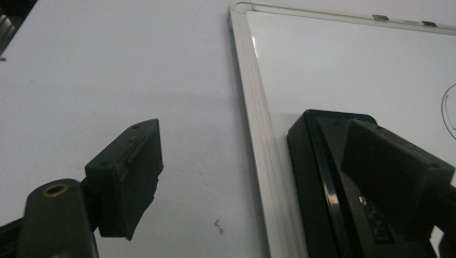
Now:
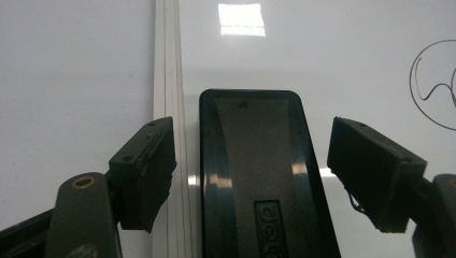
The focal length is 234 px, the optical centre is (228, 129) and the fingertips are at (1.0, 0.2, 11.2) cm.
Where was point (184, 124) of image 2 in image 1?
[274, 136]
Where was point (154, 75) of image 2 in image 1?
[244, 95]
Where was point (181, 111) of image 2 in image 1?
[269, 125]
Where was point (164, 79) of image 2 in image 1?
[252, 98]
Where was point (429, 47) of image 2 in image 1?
[454, 86]
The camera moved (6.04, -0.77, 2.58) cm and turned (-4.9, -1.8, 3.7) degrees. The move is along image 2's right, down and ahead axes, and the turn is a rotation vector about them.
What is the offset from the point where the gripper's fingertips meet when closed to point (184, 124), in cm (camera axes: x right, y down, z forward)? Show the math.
In image 1: (274, 136)
Lens distortion: small
Corrected for the turn = (274, 136) rotated by (4.9, 1.8, -3.7) degrees = (281, 113)
Shift in x = 281 - 184 = 97 px
Pixels from centre = 281 - 228 = 53 px
Depth = (focal length * move right - pixels from centre * move ahead) / shift = (234 * 6.04 - 53 * 2.58) / 97 = (1413.36 - 136.74) / 97 = 1276.62 / 97 = 13.2 cm
Right of the camera = (x - centre x) * depth / focal length = (184 - 228) * 13.2 / 234 = -2.5 cm
Down from the camera = (y - centre y) * depth / focal length = (124 - 129) * 13.2 / 234 = -0.3 cm
Offset = (right, down, depth) - fingertips = (-2.5, -0.3, 13.2) - (1.0, 0.2, 11.2) = (-3.5, -0.5, 2.0) cm
Would closing now pinch that exact spot? no
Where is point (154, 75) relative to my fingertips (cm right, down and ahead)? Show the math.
In image 1: (244, 95)
Lens distortion: small
Corrected for the turn = (244, 95) rotated by (4.9, 1.8, -3.7) degrees = (249, 73)
Shift in x = 249 - 154 = 95 px
Pixels from centre = 249 - 228 = 21 px
Depth = (focal length * move right - pixels from centre * move ahead) / shift = (234 * 6.04 - 21 * 2.58) / 95 = (1413.36 - 54.18) / 95 = 1359.18 / 95 = 14.3 cm
Right of the camera = (x - centre x) * depth / focal length = (154 - 228) * 14.3 / 234 = -4.5 cm
Down from the camera = (y - centre y) * depth / focal length = (75 - 129) * 14.3 / 234 = -3.3 cm
Offset = (right, down, depth) - fingertips = (-4.5, -3.3, 14.3) - (1.0, 0.2, 11.2) = (-5.5, -3.5, 3.1) cm
Would closing now pinch that exact spot? no
